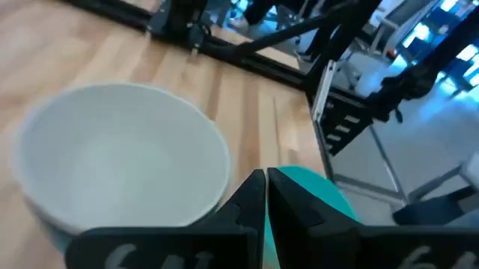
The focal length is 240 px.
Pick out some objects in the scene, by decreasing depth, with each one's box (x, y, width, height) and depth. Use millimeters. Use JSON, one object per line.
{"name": "black office chair", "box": [341, 0, 94, 90], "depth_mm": 2538}
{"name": "black office chair", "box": [392, 186, 85, 40], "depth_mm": 1025}
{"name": "teal bowl", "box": [263, 166, 94, 102], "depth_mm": 354}

